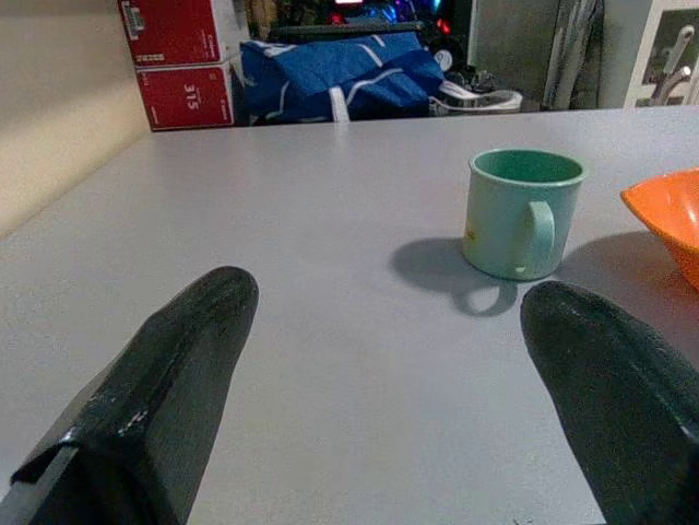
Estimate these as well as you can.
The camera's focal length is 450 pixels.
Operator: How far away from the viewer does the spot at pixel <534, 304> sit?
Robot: 9.4 centimetres
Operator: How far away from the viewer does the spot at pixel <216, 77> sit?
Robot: 78.1 centimetres
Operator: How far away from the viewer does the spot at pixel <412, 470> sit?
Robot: 20.5 centimetres
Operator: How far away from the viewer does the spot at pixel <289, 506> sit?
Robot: 19.2 centimetres
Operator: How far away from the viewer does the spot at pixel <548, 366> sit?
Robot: 9.0 centimetres
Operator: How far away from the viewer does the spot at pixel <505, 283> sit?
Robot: 33.2 centimetres
